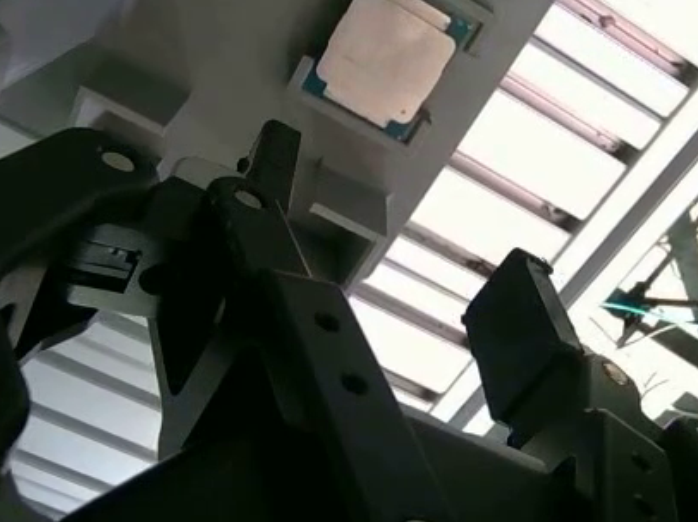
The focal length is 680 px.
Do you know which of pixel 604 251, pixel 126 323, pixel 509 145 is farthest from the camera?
pixel 126 323

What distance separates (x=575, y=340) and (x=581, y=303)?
0.718ft

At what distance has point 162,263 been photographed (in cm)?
10.5

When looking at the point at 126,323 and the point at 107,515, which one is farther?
the point at 126,323

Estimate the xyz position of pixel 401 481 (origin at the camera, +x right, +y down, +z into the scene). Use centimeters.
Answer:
(0.5, 2.2, 6.8)

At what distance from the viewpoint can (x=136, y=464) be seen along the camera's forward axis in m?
0.40

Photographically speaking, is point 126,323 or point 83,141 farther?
point 126,323

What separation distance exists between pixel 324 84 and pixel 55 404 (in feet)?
0.78

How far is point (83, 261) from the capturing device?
0.10m

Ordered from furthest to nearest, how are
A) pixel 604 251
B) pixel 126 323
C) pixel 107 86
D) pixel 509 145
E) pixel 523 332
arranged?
pixel 126 323
pixel 604 251
pixel 509 145
pixel 107 86
pixel 523 332

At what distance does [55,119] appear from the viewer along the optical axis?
0.29 meters

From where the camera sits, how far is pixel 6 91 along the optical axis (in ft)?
0.93

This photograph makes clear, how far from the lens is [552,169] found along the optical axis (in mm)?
299

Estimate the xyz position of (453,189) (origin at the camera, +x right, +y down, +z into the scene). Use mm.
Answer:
(47, -32, 305)

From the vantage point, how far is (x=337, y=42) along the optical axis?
25.3 centimetres

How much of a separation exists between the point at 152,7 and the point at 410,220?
141mm

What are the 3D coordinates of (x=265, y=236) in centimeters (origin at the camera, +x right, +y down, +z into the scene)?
(-1.3, -0.4, 10.4)

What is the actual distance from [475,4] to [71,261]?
0.644 ft

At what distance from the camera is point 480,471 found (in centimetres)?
8.6

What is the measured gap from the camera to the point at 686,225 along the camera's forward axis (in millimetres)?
1226

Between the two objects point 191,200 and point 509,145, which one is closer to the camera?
point 191,200

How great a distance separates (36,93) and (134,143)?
44 millimetres
